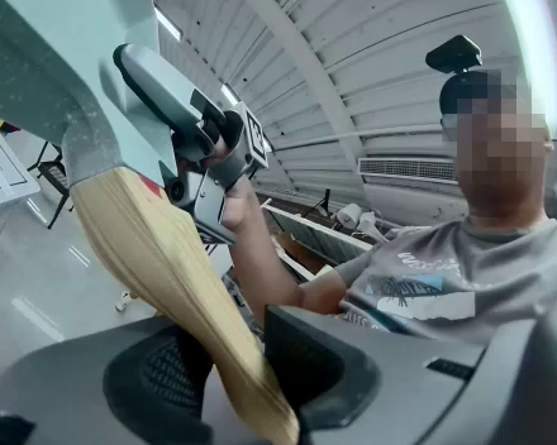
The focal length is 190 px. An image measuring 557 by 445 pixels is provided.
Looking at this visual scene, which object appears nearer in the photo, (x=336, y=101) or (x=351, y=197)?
(x=336, y=101)

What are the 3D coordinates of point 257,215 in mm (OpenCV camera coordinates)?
(-28, -9, 258)

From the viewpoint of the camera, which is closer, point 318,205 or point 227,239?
point 227,239

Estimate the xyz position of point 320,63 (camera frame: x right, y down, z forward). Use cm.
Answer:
(50.1, -158.8, 162.1)

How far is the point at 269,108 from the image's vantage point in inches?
110.56

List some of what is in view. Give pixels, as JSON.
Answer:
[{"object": "wooden handle", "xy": [172, 274]}]

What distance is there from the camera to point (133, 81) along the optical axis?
9.3 cm

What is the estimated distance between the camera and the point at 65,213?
1.31 m

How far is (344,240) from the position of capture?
1.67m

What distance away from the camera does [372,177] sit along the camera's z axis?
206.6 cm

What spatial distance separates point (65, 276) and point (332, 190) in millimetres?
3774

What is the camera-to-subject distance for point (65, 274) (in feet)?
3.24

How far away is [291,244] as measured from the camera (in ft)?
7.77

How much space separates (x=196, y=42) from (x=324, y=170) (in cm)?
321.8

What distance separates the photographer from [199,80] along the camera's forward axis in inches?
130.84

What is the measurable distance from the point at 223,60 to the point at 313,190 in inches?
113.75

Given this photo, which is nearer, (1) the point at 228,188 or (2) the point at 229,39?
(1) the point at 228,188

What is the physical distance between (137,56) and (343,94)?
87.80 inches
